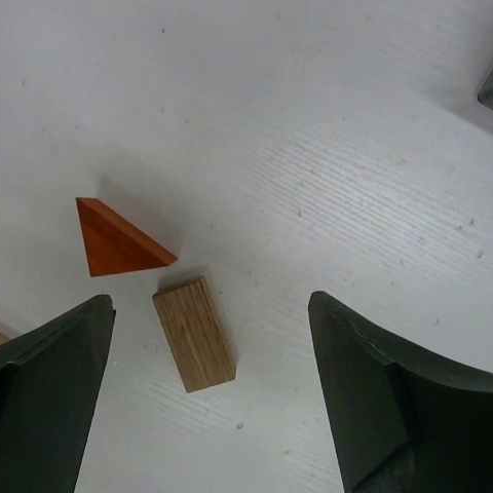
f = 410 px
[request] Is the shorter tan rectangular wooden block at pixel 185,307 small enough across to fit between gripper fingers set to 0.05 m? Reply YES or NO.
[reply] YES.
[request] Using the wrist camera's axes, express the position of the orange triangle at pixel 118,249 relative to the shorter tan rectangular wooden block at pixel 185,307 as left/right, up/down and forward/back distances. Measure in m.
[reply] Left by 0.032 m, up by 0.032 m and back by 0.016 m.
